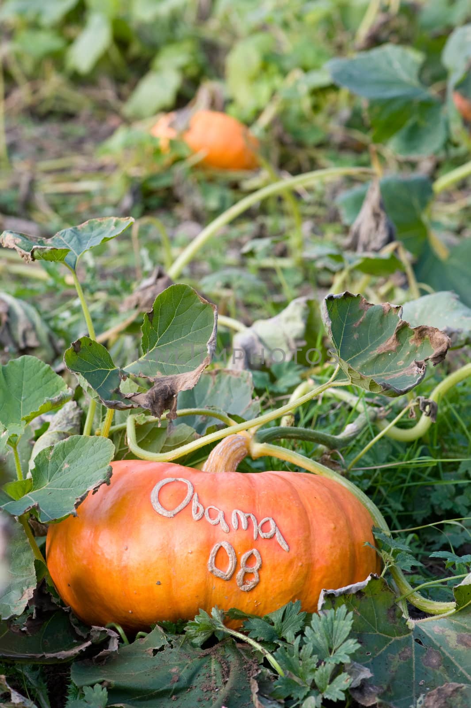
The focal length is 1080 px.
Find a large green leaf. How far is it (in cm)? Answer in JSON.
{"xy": [159, 357], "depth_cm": 115.4}
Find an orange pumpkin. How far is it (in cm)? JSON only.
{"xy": [205, 544], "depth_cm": 110.4}
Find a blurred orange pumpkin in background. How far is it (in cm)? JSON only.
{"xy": [210, 138], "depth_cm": 273.7}
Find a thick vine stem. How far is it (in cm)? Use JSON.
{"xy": [224, 432], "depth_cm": 114.6}
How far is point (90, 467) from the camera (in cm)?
110.4
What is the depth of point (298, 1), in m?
2.92
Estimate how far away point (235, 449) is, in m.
1.20
